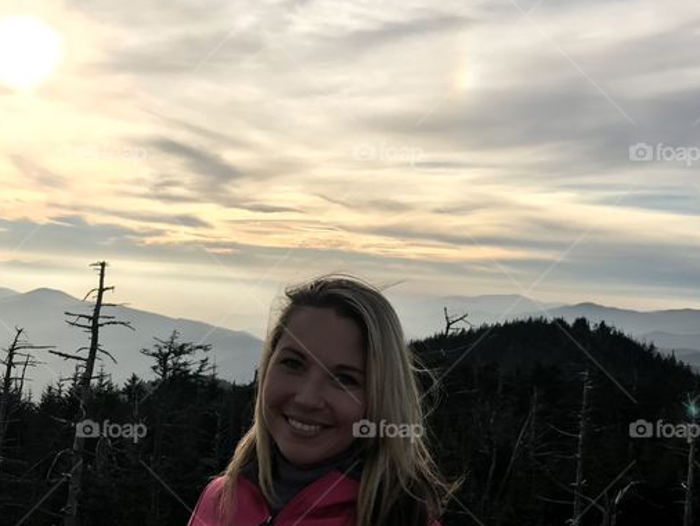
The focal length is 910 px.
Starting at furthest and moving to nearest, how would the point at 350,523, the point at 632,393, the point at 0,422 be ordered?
1. the point at 632,393
2. the point at 0,422
3. the point at 350,523

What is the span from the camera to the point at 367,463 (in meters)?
1.34

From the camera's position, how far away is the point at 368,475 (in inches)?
52.1

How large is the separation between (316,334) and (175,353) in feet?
25.9

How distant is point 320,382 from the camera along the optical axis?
1.38 metres

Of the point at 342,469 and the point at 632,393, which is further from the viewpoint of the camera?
the point at 632,393

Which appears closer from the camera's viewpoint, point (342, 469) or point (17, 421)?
point (342, 469)

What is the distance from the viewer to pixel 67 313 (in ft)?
29.9

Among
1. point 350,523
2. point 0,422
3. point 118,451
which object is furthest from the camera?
point 118,451

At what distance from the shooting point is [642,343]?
15663 millimetres

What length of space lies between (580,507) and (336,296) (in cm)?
1500

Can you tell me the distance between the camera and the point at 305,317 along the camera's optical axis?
141 cm

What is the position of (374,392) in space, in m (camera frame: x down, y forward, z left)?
(0.19, 1.36, -0.04)

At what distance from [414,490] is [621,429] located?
16176 mm

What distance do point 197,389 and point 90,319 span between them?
2912 millimetres

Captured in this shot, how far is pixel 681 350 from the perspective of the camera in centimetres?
1249

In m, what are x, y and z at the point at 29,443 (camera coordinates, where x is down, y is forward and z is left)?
(2.29, 11.70, 4.06)

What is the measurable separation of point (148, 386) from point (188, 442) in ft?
4.08

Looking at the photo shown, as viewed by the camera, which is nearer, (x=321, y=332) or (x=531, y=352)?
(x=321, y=332)

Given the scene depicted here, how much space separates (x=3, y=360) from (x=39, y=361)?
1.12 ft

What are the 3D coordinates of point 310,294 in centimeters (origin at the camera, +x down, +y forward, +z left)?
(5, 145, 6)

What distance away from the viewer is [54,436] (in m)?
11.7

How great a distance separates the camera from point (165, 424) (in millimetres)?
12125
